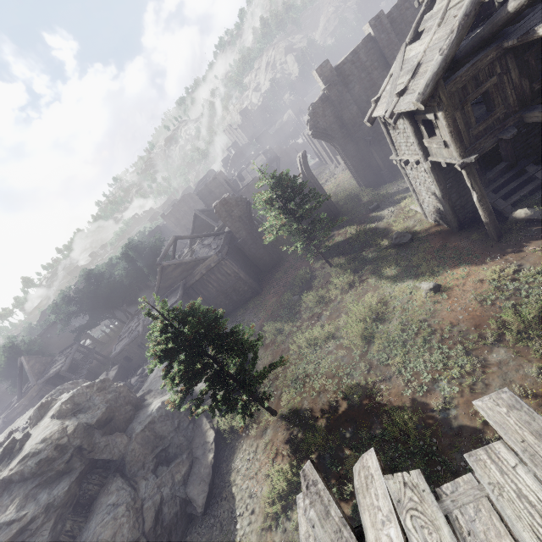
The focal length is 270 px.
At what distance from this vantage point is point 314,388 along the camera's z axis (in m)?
12.9

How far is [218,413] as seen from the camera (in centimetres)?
1455

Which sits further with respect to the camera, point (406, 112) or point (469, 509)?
point (406, 112)

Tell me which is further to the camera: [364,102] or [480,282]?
[364,102]

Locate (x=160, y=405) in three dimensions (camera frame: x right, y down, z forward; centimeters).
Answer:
(-615, 747, 1509)

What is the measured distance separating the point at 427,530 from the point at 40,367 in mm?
44416

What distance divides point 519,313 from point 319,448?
8723 millimetres

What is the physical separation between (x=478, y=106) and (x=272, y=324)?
16901 mm

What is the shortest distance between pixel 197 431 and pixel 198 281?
13.4m

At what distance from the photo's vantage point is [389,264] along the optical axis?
16.1 m

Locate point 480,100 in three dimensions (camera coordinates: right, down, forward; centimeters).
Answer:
(1063, -865, 1374)

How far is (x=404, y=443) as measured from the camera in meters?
8.89

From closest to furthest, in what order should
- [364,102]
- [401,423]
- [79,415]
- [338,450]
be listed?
[401,423] < [338,450] < [79,415] < [364,102]

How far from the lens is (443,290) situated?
12430 mm

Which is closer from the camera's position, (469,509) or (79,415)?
(469,509)

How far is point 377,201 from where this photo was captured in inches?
909

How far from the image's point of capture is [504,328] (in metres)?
9.37

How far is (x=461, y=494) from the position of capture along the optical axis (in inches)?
121

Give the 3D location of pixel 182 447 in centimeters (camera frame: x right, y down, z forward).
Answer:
(-454, 905, 1389)

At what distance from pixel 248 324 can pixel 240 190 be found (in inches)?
1259

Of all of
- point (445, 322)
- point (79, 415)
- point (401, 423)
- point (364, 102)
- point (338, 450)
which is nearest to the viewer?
point (401, 423)

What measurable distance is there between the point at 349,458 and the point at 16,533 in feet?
41.6

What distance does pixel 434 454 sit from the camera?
8.17m
